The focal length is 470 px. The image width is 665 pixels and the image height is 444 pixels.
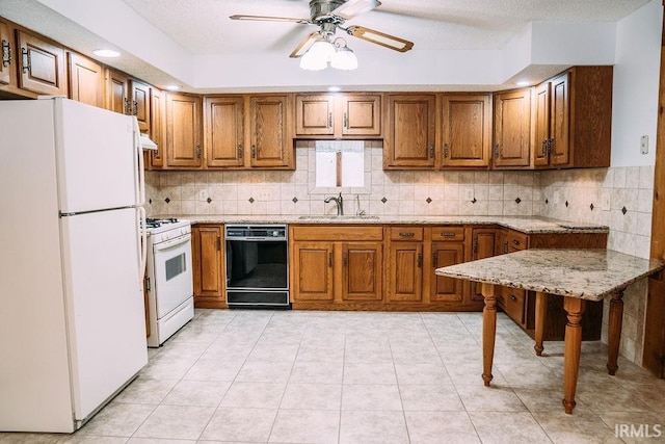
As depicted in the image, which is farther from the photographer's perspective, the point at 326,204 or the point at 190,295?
the point at 326,204

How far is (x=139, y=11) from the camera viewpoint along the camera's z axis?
130 inches

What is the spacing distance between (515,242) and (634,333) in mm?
1078

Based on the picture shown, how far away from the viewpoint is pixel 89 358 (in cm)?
245

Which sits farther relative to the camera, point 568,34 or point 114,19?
point 568,34

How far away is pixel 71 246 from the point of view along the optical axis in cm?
230

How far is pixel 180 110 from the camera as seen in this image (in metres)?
4.67

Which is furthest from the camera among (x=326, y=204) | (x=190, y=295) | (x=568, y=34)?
(x=326, y=204)

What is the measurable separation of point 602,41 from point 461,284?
2321mm

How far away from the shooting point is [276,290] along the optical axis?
15.0ft

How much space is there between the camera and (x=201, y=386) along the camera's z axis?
2904mm

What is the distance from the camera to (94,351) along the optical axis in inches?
97.7

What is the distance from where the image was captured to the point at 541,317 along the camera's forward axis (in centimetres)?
342

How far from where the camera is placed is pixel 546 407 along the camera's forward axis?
102 inches

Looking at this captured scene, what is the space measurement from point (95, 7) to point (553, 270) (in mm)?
3127

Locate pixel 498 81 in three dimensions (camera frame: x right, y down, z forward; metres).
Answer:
(1.54, -1.30, 4.33)

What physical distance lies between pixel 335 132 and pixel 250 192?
1167mm

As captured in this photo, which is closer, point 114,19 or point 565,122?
point 114,19

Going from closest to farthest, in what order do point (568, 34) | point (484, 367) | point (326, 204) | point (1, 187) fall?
point (1, 187)
point (484, 367)
point (568, 34)
point (326, 204)

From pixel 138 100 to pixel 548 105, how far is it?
3.54 metres

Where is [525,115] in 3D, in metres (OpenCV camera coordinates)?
(1.81, -0.99, 4.38)

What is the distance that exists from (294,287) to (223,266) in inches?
28.3

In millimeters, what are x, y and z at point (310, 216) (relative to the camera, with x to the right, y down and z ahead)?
(-231, -54, 4832)
